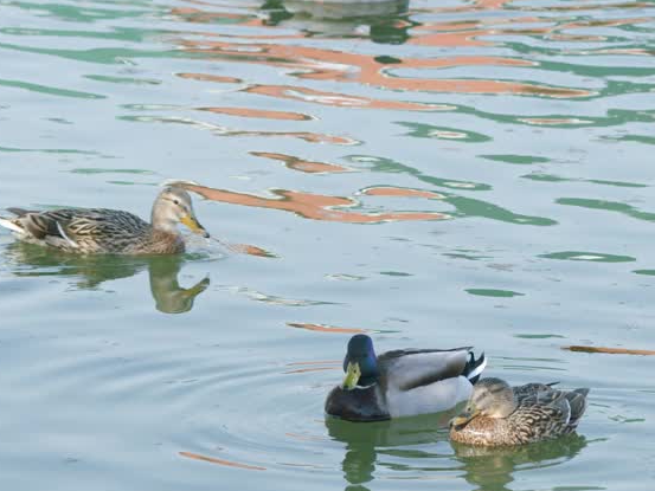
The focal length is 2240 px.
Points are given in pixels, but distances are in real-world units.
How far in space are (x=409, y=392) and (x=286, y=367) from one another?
38.4 inches

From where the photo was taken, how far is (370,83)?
20.9 metres

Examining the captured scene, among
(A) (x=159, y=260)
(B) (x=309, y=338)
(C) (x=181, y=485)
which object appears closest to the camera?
(C) (x=181, y=485)

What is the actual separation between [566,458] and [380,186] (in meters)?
5.94

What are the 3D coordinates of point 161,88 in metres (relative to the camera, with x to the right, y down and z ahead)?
(-1.49, -1.41, 20.23)

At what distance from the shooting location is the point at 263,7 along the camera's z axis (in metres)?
25.2

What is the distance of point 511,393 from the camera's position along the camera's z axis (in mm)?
10797

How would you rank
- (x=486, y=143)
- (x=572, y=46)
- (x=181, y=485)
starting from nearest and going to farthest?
(x=181, y=485), (x=486, y=143), (x=572, y=46)

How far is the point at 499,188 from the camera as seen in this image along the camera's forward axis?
16.3 m

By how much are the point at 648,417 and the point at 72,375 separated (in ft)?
10.3

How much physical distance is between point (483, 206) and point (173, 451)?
5.43 meters

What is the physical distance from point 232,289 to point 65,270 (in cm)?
125

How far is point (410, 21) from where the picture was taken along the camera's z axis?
24.6m

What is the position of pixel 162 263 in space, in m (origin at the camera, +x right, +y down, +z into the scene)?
(-1.10, 0.12, 14.99)

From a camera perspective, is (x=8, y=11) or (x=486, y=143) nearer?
(x=486, y=143)

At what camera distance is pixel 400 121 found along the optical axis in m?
19.0

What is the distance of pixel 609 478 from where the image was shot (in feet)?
34.2

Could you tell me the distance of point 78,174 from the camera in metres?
16.9

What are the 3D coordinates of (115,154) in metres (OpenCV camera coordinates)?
(-1.66, -0.71, 17.66)

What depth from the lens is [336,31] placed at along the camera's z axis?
2449cm

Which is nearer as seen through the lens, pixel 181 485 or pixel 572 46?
pixel 181 485

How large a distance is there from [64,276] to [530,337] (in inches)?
138
